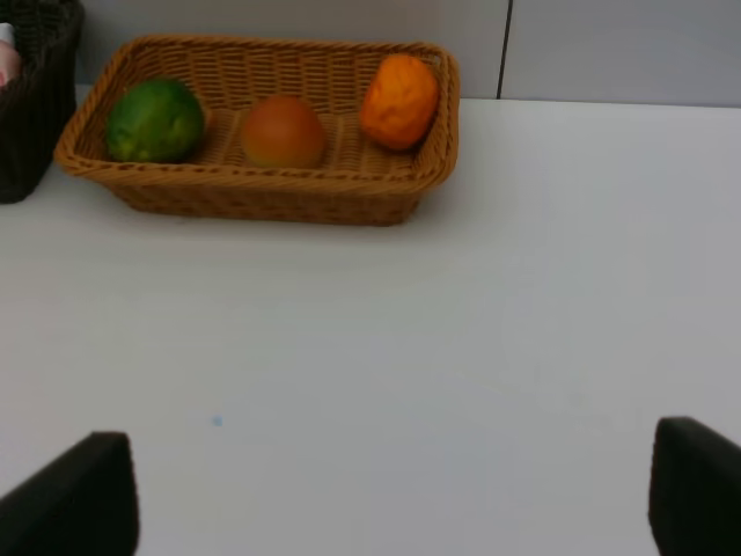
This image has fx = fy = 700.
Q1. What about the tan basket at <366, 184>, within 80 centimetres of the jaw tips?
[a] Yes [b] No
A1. [a]

